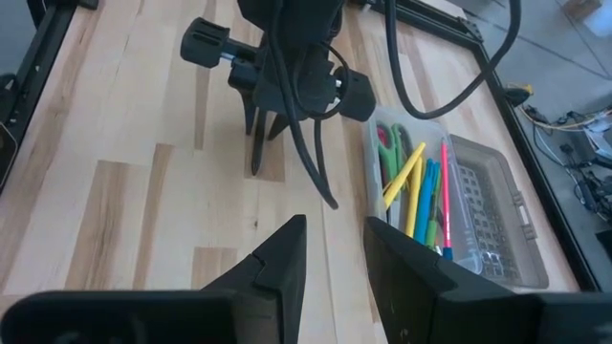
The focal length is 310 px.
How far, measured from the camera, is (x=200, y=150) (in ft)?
1.045

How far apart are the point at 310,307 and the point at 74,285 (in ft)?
0.630

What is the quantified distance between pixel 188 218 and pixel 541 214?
0.576 metres

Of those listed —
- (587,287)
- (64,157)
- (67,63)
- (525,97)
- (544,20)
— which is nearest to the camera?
(64,157)

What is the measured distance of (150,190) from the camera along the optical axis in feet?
0.918

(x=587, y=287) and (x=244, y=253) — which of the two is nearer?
(x=244, y=253)

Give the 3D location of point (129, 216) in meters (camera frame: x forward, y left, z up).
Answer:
(0.263, 0.151, -0.036)

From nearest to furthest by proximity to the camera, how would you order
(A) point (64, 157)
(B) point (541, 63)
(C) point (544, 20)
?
(A) point (64, 157), (B) point (541, 63), (C) point (544, 20)

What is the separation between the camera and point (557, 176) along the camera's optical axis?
8.135 ft

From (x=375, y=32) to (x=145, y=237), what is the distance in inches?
20.33

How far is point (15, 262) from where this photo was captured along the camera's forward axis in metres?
0.219

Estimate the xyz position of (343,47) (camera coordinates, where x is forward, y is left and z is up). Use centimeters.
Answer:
(50.7, -5.9, 20.8)

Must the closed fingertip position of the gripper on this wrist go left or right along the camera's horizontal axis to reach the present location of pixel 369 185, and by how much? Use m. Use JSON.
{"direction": "right", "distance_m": 0.065}

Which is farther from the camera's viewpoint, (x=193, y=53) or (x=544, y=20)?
(x=544, y=20)

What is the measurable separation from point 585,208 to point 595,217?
0.316 ft

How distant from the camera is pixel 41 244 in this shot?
9.04 inches

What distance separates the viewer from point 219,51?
0.909 feet

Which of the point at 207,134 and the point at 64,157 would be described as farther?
the point at 207,134

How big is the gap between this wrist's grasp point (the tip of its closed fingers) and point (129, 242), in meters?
0.218

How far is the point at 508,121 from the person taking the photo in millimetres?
629

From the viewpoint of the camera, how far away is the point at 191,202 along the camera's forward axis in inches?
11.45

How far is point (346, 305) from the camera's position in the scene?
31.0 cm

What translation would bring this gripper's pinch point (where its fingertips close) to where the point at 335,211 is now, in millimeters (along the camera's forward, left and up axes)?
(246, -21, -24)

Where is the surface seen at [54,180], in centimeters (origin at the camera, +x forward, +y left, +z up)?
(25.2, 20.6, -0.5)

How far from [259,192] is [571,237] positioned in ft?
1.732

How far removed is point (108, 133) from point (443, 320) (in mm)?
318

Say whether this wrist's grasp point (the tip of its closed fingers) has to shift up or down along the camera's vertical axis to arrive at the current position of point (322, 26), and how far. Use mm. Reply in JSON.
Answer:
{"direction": "up", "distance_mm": 107}
